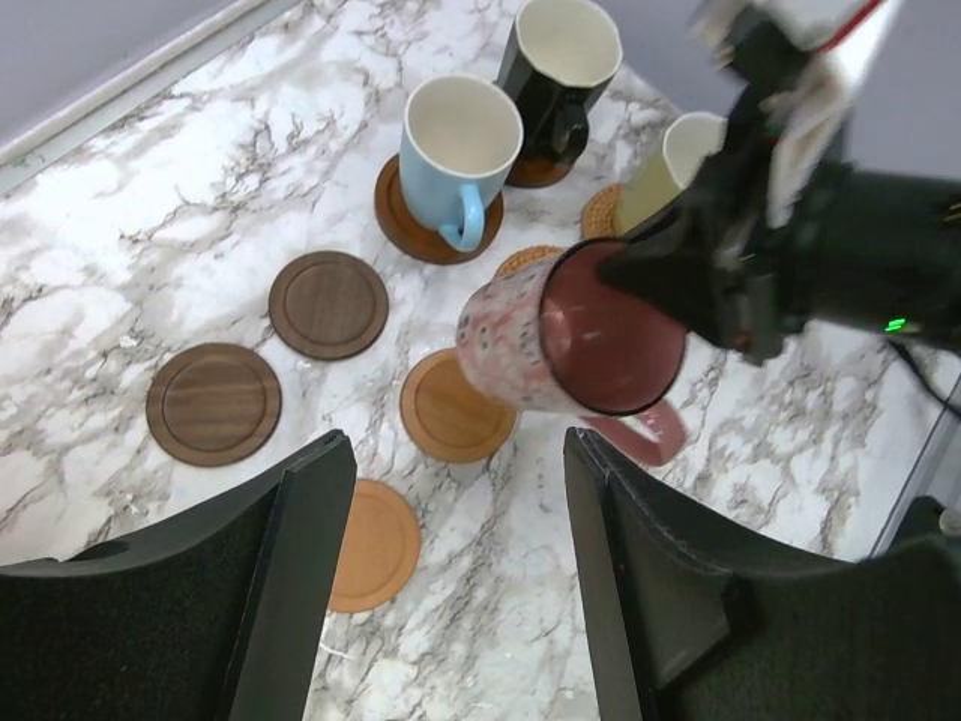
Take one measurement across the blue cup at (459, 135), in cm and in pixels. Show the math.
Actual size ~ 11.5 cm
Opposite edges: (420, 224), (484, 79)
Size in pixels = sqrt((484 - 420)**2 + (224 - 79)**2) = 158 px
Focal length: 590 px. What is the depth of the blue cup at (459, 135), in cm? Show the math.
Depth = focal length * actual size / size in pixels = 590 * 11.5 / 158 = 42.9 cm
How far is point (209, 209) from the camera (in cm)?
46.0
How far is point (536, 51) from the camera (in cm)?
44.9
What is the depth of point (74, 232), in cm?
43.3
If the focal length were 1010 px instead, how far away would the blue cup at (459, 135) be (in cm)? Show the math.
Depth = focal length * actual size / size in pixels = 1010 * 11.5 / 158 = 73.5 cm
